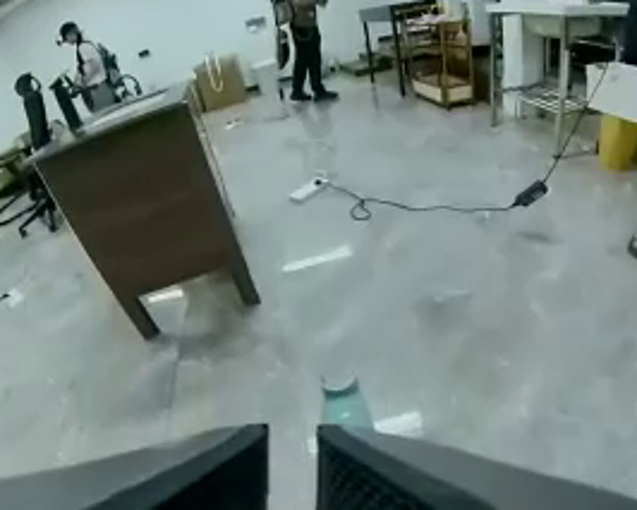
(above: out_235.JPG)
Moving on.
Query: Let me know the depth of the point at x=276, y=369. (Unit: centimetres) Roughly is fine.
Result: 105 centimetres
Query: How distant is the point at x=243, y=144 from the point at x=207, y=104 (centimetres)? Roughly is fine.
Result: 211 centimetres
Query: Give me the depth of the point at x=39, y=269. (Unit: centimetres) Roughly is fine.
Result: 186 centimetres
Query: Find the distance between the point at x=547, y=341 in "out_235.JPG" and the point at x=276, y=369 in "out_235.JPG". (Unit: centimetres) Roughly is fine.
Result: 79 centimetres
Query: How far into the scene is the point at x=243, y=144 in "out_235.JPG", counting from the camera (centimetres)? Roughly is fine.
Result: 293 centimetres
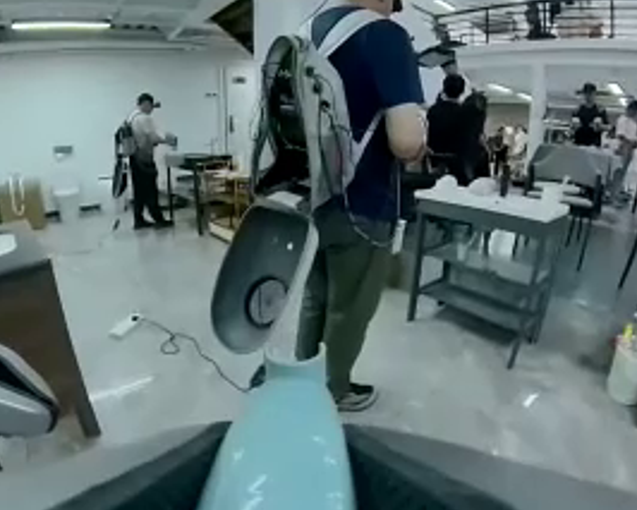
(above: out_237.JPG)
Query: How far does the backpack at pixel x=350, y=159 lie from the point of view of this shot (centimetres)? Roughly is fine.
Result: 92 centimetres
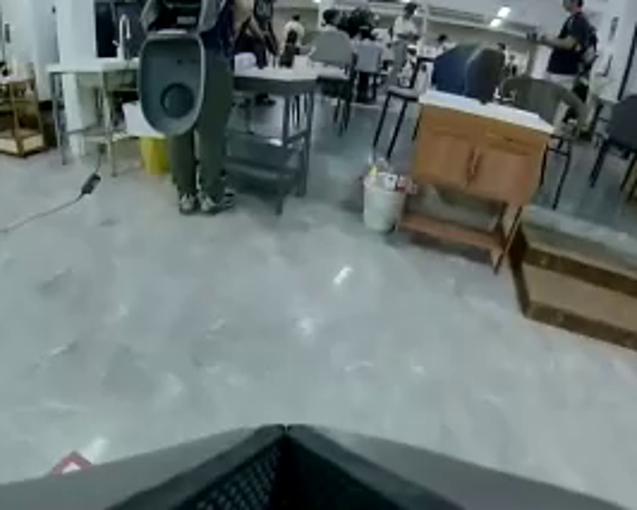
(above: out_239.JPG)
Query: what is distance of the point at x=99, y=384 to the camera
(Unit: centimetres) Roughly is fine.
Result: 96 centimetres
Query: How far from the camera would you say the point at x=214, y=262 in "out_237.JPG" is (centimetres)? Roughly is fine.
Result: 300 centimetres
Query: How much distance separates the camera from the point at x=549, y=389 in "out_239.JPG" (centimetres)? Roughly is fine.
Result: 116 centimetres
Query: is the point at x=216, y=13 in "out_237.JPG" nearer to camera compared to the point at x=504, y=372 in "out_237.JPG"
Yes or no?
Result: No
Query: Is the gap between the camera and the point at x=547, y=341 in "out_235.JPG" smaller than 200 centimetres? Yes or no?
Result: Yes
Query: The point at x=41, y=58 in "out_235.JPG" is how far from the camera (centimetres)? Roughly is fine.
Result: 417 centimetres
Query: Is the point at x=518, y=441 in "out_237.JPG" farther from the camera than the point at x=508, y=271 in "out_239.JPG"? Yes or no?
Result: No
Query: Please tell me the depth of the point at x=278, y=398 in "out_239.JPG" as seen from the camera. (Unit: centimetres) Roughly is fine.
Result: 103 centimetres
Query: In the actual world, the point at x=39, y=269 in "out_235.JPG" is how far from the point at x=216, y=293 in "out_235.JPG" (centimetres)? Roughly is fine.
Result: 139 centimetres
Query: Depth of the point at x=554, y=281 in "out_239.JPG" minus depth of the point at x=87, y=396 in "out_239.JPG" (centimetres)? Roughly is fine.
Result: 68 centimetres
